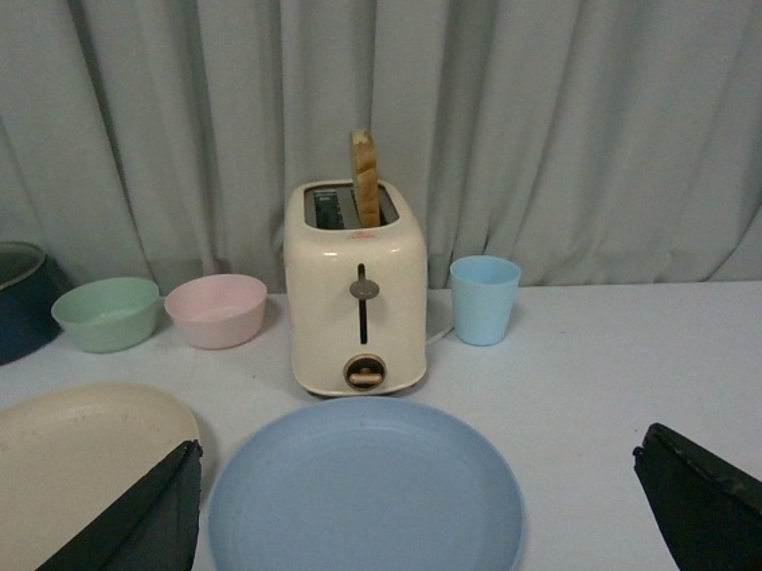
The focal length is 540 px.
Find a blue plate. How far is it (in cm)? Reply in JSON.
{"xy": [367, 520], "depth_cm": 39.1}
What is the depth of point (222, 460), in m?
0.46
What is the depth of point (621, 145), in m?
0.61
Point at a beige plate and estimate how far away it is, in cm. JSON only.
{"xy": [46, 485], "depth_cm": 43.2}
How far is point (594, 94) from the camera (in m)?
0.58
